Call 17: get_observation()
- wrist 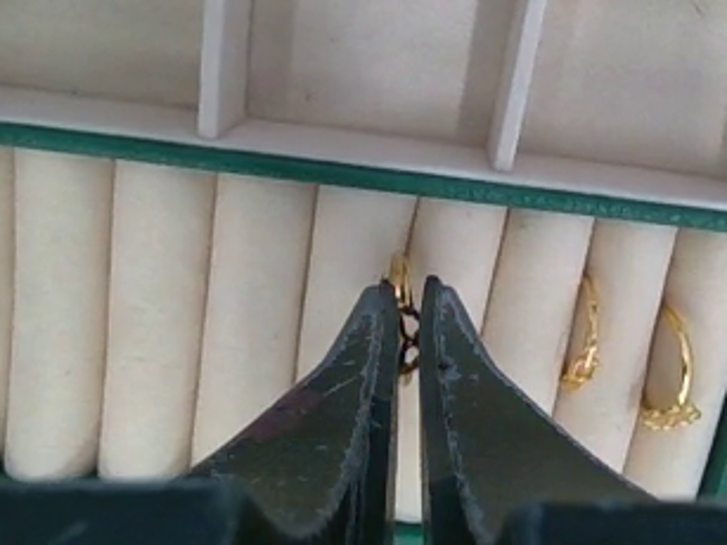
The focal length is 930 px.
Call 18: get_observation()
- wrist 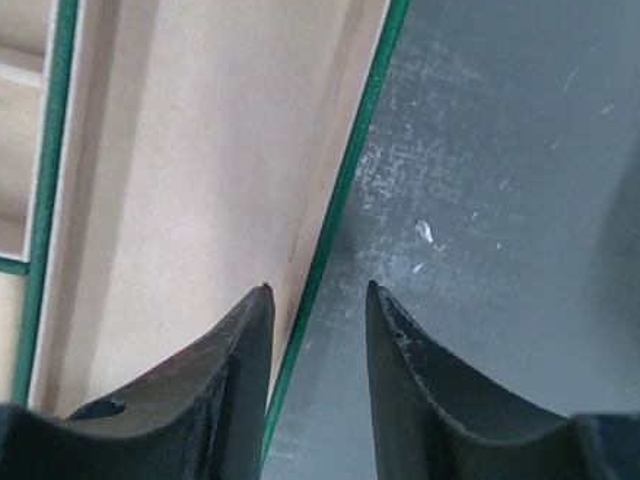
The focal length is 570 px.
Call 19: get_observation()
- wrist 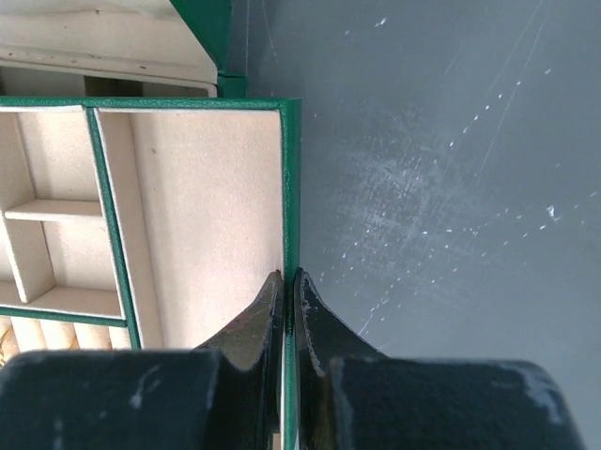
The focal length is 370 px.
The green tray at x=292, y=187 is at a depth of 13cm.
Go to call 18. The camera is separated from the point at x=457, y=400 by 8cm.
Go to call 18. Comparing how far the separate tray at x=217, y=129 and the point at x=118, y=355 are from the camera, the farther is the point at x=118, y=355.
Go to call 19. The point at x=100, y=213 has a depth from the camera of 14cm.
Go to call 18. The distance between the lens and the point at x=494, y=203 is 16cm.
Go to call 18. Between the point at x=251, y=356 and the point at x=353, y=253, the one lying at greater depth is the point at x=353, y=253.
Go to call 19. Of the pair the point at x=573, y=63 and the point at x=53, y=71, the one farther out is the point at x=573, y=63.
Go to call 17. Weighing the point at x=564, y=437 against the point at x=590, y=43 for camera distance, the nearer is the point at x=564, y=437.
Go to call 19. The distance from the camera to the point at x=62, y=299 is 16cm.
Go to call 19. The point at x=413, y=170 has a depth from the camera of 23cm.
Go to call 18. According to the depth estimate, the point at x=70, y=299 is 16cm from the camera.
